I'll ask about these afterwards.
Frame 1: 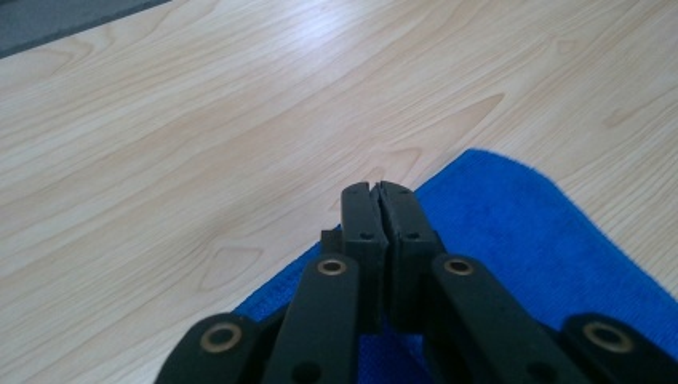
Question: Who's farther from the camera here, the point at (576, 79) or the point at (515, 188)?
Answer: The point at (576, 79), it's more distant.

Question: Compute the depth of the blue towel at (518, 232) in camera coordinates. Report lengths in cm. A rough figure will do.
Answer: Depth: 17 centimeters.

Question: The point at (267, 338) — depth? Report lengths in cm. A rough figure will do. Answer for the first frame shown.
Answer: 6 centimeters from the camera.

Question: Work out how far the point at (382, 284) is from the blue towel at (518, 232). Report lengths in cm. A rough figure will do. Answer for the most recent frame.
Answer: ~11 centimeters

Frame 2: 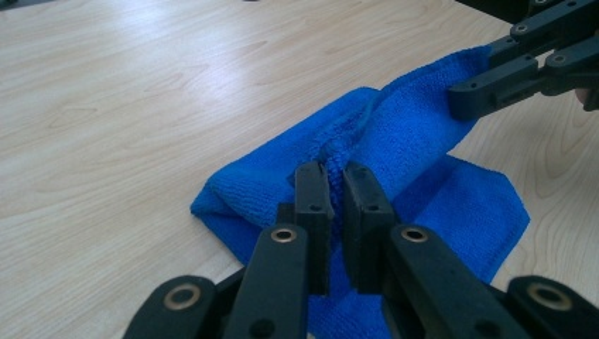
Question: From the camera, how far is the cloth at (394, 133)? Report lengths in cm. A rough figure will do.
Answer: Approximately 13 centimeters.

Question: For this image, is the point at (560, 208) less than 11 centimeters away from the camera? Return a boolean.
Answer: false

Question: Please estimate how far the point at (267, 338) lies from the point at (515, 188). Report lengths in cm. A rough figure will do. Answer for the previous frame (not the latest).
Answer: 16 centimeters or so.

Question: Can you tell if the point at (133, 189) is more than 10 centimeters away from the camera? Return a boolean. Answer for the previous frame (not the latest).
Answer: true

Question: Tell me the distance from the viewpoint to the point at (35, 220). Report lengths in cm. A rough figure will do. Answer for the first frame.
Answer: 16 centimeters.

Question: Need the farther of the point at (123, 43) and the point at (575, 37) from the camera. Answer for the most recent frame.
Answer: Probably the point at (123, 43).

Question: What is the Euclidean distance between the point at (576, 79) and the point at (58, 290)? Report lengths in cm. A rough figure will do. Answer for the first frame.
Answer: Straight line: 31 centimeters.

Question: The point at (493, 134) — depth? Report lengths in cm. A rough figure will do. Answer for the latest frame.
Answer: I'd estimate 26 centimeters.

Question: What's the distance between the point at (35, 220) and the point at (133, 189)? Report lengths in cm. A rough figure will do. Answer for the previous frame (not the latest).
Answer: ~4 centimeters

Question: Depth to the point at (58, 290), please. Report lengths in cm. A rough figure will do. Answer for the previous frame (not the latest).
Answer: 15 centimeters, roughly.

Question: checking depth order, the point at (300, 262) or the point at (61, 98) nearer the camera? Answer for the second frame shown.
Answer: the point at (300, 262)

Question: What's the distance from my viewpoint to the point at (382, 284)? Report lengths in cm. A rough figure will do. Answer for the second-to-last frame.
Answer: Roughly 8 centimeters from the viewpoint.

